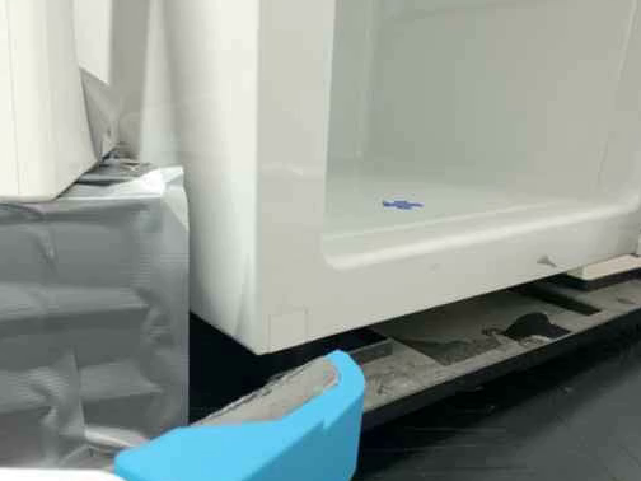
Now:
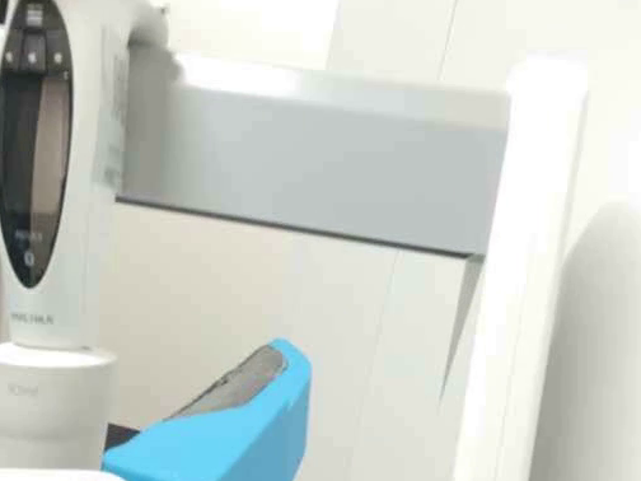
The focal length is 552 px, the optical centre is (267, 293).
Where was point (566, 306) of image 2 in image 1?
out of view
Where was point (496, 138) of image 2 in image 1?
out of view
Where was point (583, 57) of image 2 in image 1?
out of view
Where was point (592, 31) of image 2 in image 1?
out of view
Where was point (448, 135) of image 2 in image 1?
out of view
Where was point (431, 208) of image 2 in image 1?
out of view
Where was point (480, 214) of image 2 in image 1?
out of view
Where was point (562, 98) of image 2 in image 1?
out of view
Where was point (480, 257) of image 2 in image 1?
out of view
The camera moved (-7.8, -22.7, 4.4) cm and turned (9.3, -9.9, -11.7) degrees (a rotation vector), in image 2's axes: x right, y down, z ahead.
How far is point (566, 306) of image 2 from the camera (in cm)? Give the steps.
Match in image 1: out of view, so can't triangulate
Estimated depth: about 20.6 cm
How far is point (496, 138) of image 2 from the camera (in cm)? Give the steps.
Match in image 1: out of view, so can't triangulate
Estimated depth: about 16.5 cm
